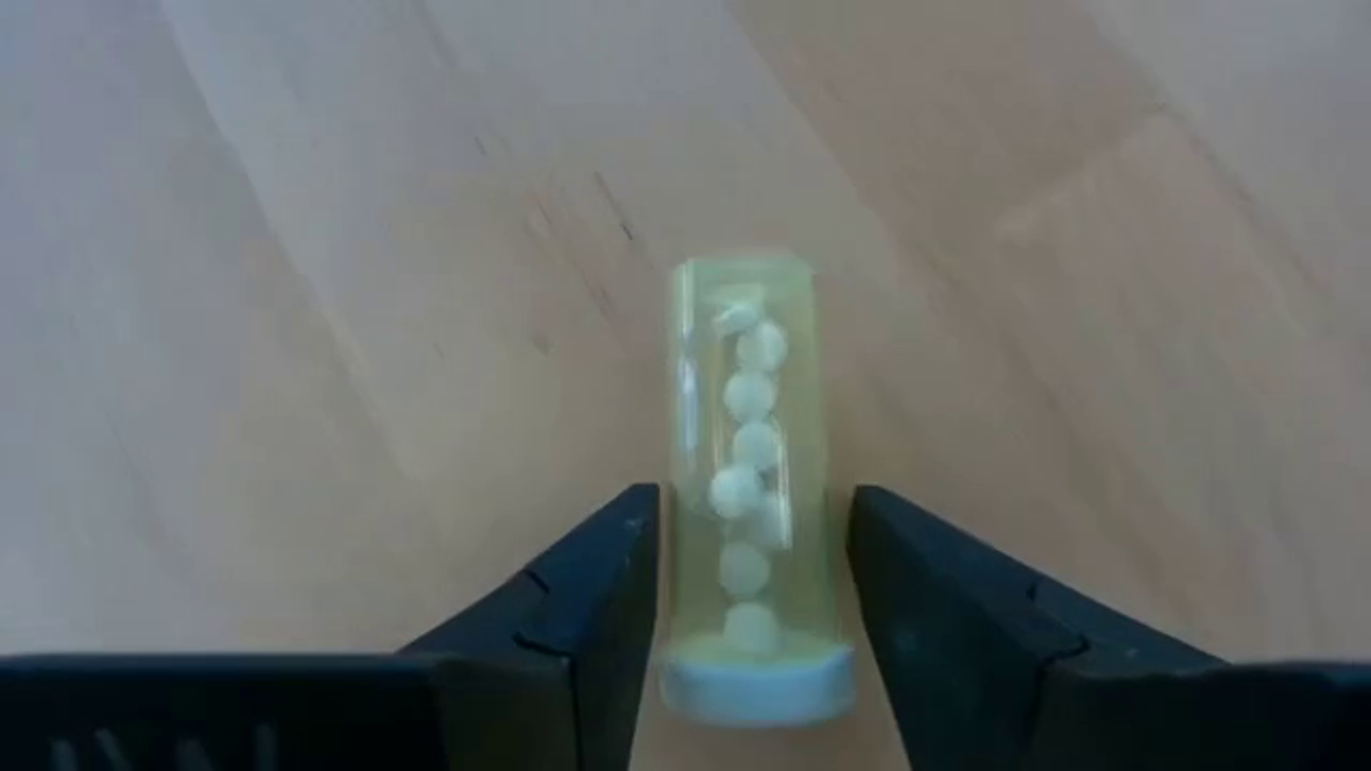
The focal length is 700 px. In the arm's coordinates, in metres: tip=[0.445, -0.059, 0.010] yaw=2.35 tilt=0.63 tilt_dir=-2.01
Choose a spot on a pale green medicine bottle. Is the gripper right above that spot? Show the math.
Pale green medicine bottle: pixel (746, 429)
Going straight down, the gripper lands at: (755, 513)
Offset right in the image ≈ 0.000 m
Offset up in the image ≈ 0.011 m
Image right, in the arm's axes = (cos(yaw), sin(yaw)) = (cos(2.35), sin(2.35)) = (-0.703, 0.711)
Image up, in the arm's axes = (-sin(yaw), cos(yaw)) = (-0.711, -0.703)
Move = offset right * image right + offset up * image up = 0.000 * (-0.703, 0.711) + 0.011 * (-0.711, -0.703) = (-0.008, -0.008) m
Goal = tip + move = (0.445, -0.059) + (-0.008, -0.008) = (0.437, -0.067) m
Distance to move = sqrt((-0.008)^2 + (-0.008)^2) = 0.011 m
Lined up (within 0.02 m)? 0.011 < 0.02, so yes
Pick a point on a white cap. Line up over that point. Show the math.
White cap: pixel (748, 686)
Going straight down, the gripper lands at: (755, 513)
Offset right in the image ≈ 0.001 m
Offset up in the image ≈ -0.023 m
Image right, in the arm's axes = (cos(yaw), sin(yaw)) = (cos(2.35), sin(2.35)) = (-0.703, 0.711)
Image up, in the arm's axes = (-sin(yaw), cos(yaw)) = (-0.711, -0.703)
Move = offset right * image right + offset up * image up = 0.001 * (-0.703, 0.711) + (-0.023) * (-0.711, -0.703) = (0.016, 0.017) m
Goal = tip + move = (0.445, -0.059) + (0.016, 0.017) = (0.461, -0.042) m
Distance to move = sqrt(0.016^2 + 0.017^2) = 0.023 m
Lined up to begin with (within 0.02 m)? 0.023 >= 0.02, so no
